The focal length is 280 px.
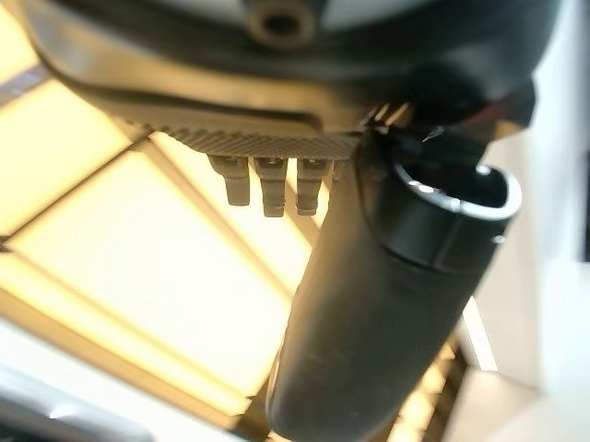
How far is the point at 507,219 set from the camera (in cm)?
5.6

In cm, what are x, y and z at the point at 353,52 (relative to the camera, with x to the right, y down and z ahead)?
(0.7, -2.9, 4.5)

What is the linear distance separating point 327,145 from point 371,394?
0.07 m

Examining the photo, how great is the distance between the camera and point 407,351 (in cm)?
7.4

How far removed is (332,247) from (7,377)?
0.37 m

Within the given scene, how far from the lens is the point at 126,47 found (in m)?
0.04

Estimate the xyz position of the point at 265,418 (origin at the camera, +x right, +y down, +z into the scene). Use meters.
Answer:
(-0.118, 0.497, 0.761)

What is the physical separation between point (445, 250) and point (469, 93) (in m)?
0.03

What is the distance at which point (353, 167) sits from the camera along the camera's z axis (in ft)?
0.21

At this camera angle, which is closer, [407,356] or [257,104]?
[257,104]

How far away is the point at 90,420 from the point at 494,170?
1.412 feet

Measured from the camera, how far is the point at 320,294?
7.6 cm

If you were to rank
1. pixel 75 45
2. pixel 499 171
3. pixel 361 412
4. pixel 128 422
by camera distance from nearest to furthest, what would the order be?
pixel 75 45 < pixel 499 171 < pixel 361 412 < pixel 128 422

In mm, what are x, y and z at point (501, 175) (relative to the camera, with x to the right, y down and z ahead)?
(44, -13, 65)

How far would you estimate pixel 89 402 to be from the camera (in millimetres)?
323

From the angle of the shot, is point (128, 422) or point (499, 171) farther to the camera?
point (128, 422)

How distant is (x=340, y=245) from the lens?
67 millimetres

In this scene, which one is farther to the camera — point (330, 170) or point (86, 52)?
point (330, 170)

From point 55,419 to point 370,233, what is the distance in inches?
15.30

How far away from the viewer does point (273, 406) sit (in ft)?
0.36

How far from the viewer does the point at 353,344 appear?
7.7 centimetres

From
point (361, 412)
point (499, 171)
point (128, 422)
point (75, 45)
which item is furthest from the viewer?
point (128, 422)

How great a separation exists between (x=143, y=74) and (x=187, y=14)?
13 millimetres
